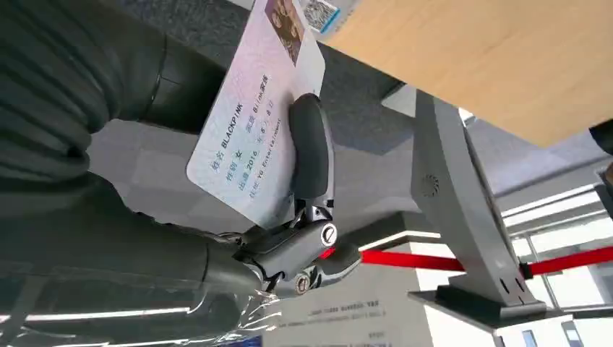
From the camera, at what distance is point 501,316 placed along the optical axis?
0.931 m

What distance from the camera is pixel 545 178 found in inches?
116.63

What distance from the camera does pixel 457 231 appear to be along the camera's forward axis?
1.145m

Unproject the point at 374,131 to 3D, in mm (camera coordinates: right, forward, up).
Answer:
(409, 1894, 265)

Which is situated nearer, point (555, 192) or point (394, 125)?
point (394, 125)

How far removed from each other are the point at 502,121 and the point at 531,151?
2.460 metres

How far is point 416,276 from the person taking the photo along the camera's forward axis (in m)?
3.071

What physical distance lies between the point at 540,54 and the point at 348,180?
7.078ft

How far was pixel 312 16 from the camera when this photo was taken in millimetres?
214

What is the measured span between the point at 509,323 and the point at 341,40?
3.321 feet

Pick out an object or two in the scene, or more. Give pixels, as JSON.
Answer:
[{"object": "card", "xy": [253, 131]}]

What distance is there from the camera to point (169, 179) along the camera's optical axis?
2.104 m

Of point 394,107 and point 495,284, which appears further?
point 394,107

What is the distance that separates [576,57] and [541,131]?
15.9cm

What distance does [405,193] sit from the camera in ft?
9.407

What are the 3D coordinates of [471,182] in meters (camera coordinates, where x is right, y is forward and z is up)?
(0.676, 1.280, -0.028)

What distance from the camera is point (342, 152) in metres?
2.056

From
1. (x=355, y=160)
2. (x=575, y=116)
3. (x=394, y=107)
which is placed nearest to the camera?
(x=575, y=116)
